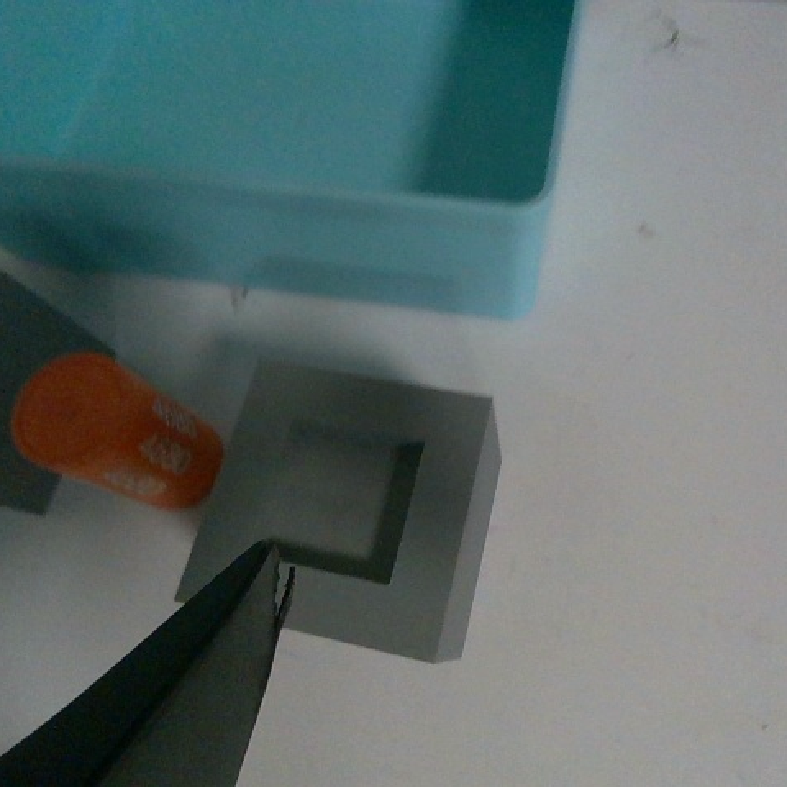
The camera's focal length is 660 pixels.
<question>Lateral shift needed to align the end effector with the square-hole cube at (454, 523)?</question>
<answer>0.011 m to the left</answer>
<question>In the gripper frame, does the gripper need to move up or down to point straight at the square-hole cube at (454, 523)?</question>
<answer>down</answer>
